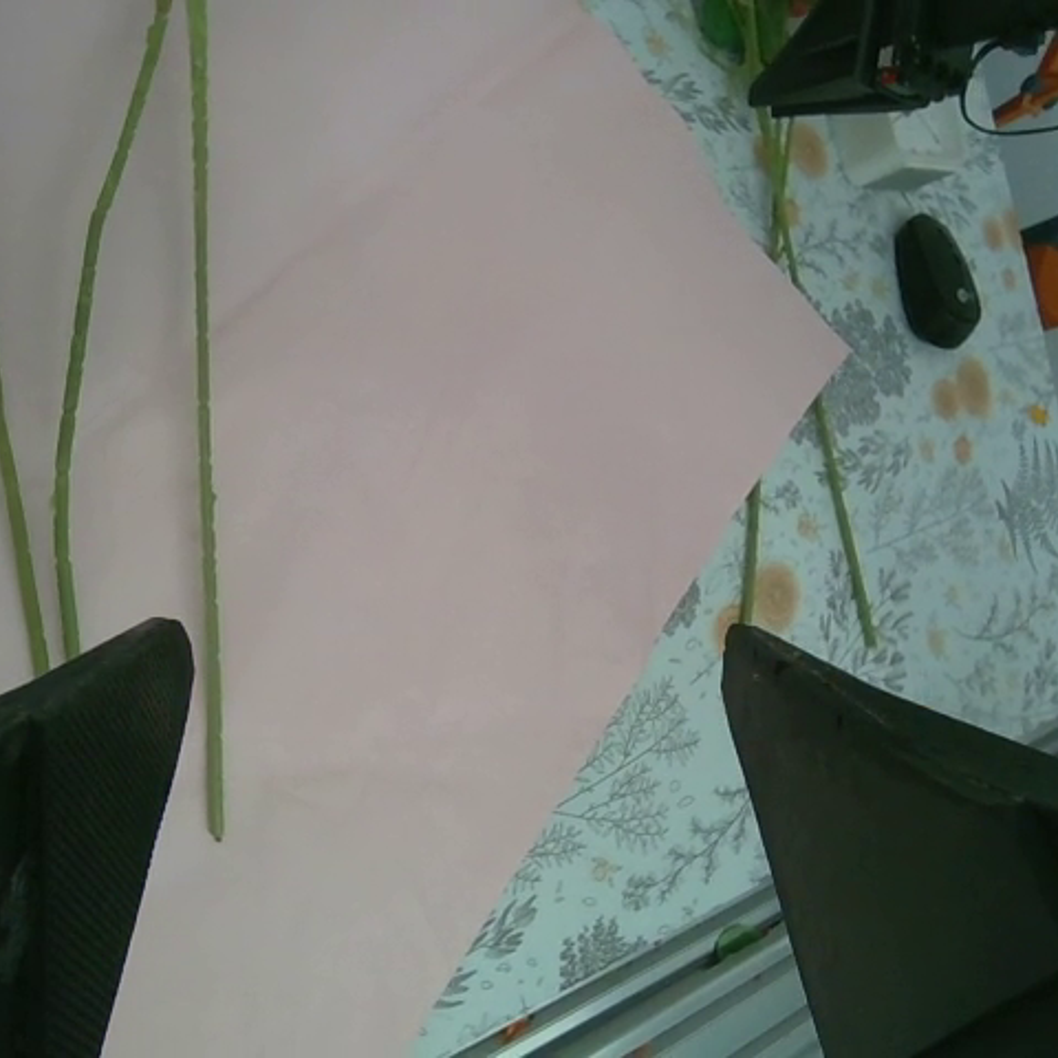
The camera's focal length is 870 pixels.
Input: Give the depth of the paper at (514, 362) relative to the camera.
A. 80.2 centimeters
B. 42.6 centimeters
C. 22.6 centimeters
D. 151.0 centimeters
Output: B.
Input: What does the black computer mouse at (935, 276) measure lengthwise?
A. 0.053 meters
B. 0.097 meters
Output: B.
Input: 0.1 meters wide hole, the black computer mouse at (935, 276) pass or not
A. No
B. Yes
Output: B.
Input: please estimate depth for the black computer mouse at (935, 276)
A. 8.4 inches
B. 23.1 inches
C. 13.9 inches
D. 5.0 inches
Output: B.
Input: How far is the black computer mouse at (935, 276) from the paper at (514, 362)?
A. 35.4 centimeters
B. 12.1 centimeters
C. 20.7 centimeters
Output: A.
